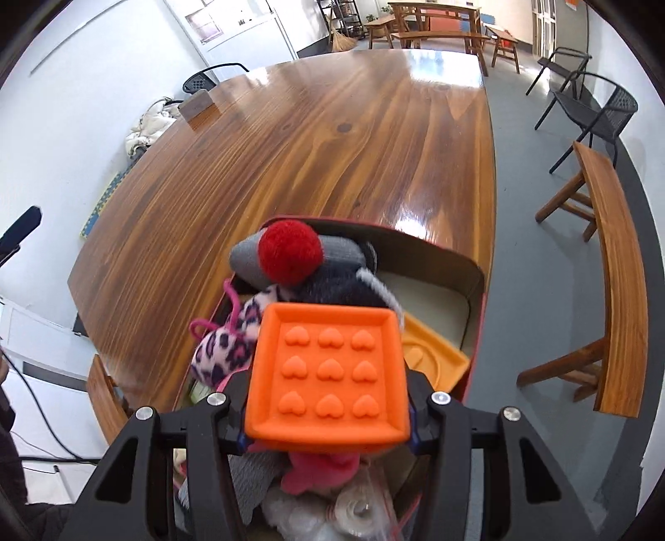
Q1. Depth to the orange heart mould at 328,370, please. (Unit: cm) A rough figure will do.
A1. around 8 centimeters

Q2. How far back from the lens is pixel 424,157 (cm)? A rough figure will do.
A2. around 26 centimeters

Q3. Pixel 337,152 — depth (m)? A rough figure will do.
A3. around 0.30 meters

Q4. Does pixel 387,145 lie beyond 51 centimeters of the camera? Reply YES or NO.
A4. NO

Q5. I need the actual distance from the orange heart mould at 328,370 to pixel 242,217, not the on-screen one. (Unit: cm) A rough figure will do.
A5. around 28 centimeters

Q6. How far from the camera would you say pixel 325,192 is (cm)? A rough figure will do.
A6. around 27 centimeters

